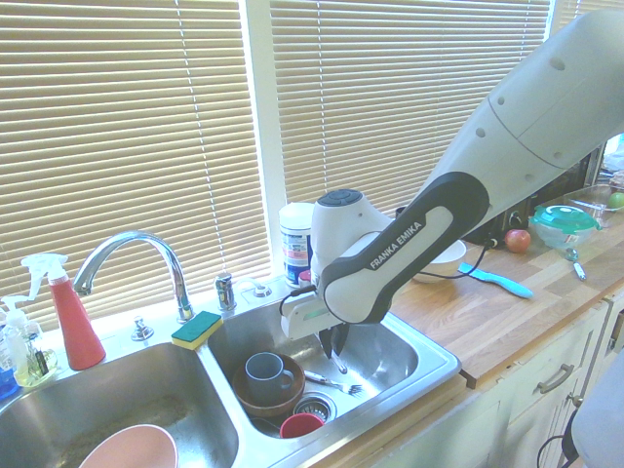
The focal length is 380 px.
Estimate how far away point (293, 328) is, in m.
0.651
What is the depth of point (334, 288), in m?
0.496
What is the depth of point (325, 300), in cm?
63.9
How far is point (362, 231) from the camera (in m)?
0.568
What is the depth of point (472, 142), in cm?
39.4
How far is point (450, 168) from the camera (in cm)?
40.0
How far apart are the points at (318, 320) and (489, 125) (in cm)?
41.9
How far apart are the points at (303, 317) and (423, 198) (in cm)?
33.0
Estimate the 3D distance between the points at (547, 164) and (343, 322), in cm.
44.4
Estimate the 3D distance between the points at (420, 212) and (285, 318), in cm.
33.4
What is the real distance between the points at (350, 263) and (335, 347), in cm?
33.0
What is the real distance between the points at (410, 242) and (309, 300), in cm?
26.4
